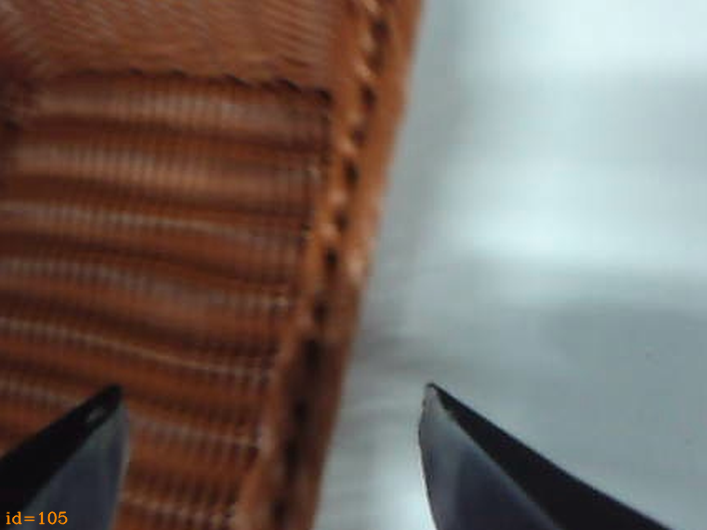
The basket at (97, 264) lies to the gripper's left.
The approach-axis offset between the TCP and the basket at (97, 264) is 0.14 m.
